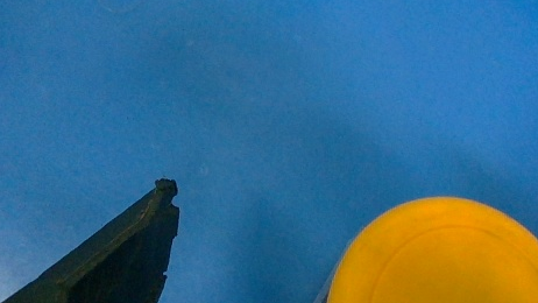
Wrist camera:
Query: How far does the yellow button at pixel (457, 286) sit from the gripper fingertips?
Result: 3.5 cm
